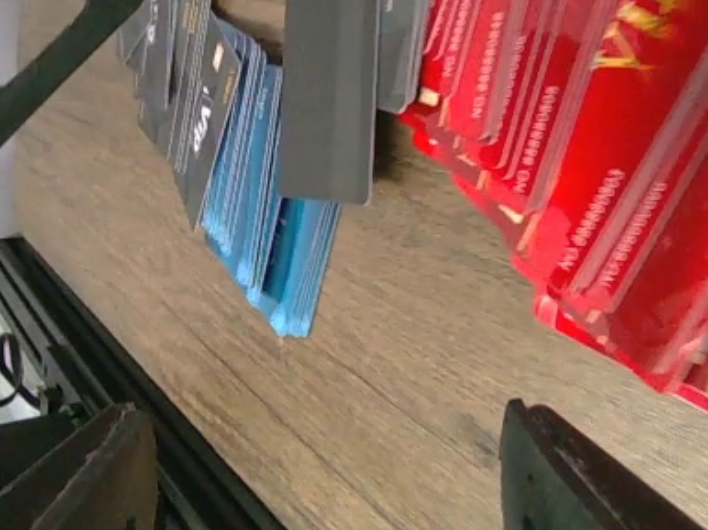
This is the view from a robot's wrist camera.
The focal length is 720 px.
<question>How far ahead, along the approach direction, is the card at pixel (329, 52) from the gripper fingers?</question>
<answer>16.4 centimetres</answer>
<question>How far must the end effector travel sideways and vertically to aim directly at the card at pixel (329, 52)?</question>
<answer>right 0.1 centimetres, up 1.2 centimetres</answer>
